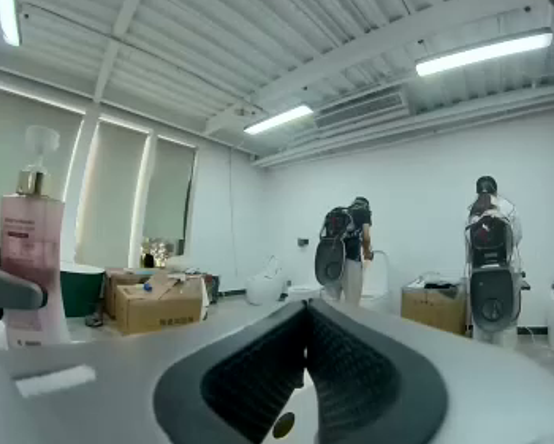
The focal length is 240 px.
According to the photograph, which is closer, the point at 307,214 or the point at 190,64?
the point at 190,64

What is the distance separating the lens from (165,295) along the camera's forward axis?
4165mm

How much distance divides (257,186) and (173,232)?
3.117 m

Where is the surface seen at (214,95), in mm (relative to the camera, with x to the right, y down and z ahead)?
(-1514, -2865, 5059)

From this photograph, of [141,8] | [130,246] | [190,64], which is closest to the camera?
[141,8]

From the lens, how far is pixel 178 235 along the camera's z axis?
21.622 ft

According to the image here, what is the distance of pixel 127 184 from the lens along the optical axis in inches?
228.03

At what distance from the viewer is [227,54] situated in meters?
3.681

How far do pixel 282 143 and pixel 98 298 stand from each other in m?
6.320

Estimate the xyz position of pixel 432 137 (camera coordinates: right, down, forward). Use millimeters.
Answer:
(3654, -1912, 4688)

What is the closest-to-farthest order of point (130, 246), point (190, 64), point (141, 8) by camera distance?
point (141, 8)
point (190, 64)
point (130, 246)

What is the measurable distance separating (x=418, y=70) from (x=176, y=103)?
5428 millimetres

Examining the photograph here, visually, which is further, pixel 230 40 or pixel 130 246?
pixel 130 246

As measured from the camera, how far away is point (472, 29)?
2.223 metres

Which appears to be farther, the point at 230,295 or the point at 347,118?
the point at 230,295

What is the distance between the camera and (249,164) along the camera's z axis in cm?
800.6

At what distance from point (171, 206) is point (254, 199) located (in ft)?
8.795

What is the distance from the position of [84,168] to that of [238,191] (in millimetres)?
4379

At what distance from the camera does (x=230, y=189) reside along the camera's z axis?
7.519 meters

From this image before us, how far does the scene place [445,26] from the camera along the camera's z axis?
2123 mm

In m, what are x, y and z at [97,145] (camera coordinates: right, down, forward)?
(-4.643, -1.778, 5.272)

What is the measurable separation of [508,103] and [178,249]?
8560 millimetres

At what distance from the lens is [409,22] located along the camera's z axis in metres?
2.474
